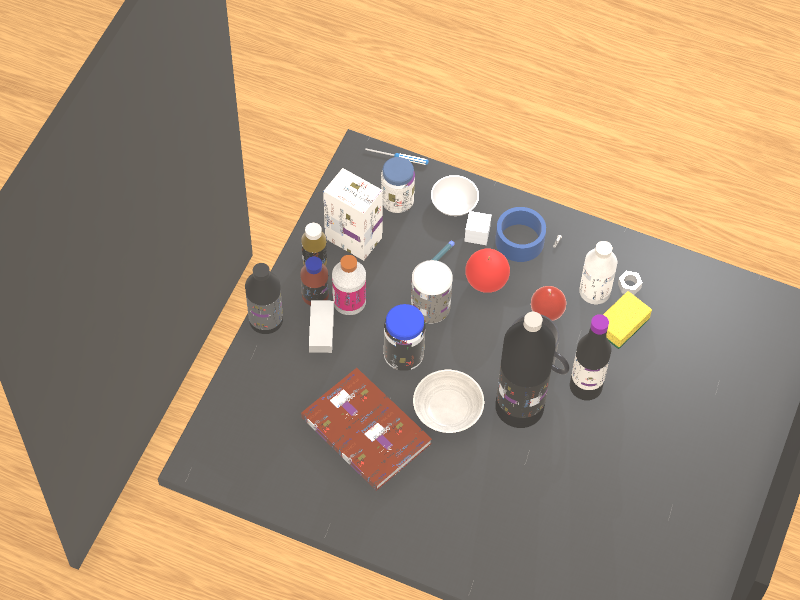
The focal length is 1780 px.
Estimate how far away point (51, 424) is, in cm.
326.9
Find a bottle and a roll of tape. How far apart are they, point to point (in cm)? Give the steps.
Bottle: at (591, 361), depth ~ 309.7 cm
Roll of tape: at (520, 219), depth ~ 339.4 cm
Gap across the image ~ 28.0 cm
Depth gap = 339.4 - 309.7 = 29.7 cm
Total distance = sqrt(gap across the image**2 + depth gap**2) = sqrt(28.0**2 + 29.7**2) = 40.8 cm
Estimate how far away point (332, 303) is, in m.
3.285
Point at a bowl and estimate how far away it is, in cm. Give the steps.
Position in the image: (454, 195)
Edge pixels: (431, 195), (478, 195)
Apparent size = 478 - 431 = 47 px
Actual size ~ 9.0 cm
Depth = focal length * actual size / apparent size = 1780 * 9.0 / 47 = 340.9 cm
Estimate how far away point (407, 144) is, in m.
4.293
